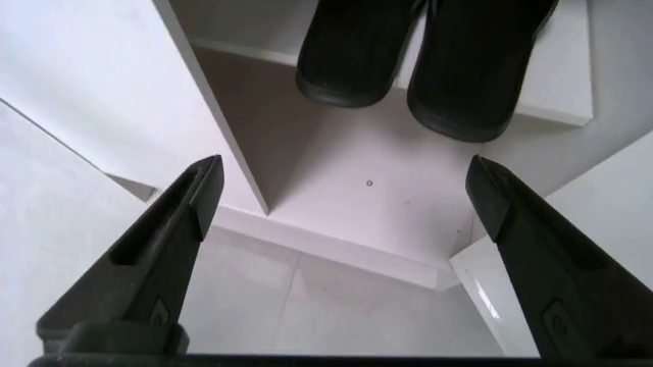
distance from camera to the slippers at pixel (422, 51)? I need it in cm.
25.0 cm

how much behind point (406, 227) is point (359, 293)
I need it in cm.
11.9 cm

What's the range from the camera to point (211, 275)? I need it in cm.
57.2 cm

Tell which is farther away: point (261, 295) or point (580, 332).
point (261, 295)

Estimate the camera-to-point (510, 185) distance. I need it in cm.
10.6 cm

